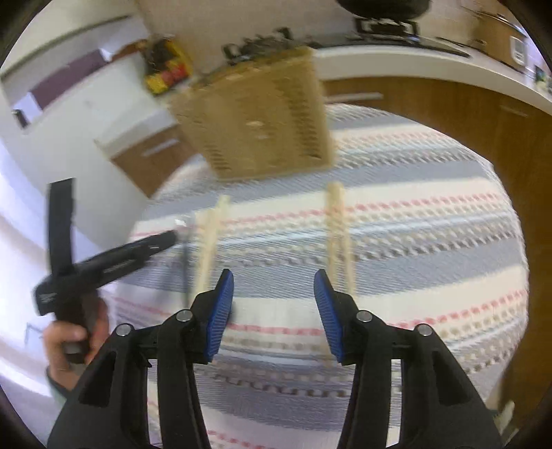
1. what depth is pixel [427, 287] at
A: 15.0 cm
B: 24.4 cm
A
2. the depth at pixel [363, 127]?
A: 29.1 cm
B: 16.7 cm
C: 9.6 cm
A
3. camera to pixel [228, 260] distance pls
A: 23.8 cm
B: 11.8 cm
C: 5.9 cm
A
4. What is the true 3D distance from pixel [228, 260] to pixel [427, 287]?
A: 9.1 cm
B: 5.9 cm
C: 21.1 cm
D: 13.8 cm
C
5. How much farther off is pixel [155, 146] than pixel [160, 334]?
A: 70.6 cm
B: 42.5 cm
B
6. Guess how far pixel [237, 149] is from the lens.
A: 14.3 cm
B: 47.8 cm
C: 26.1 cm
C
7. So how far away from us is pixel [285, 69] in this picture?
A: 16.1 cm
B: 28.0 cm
A
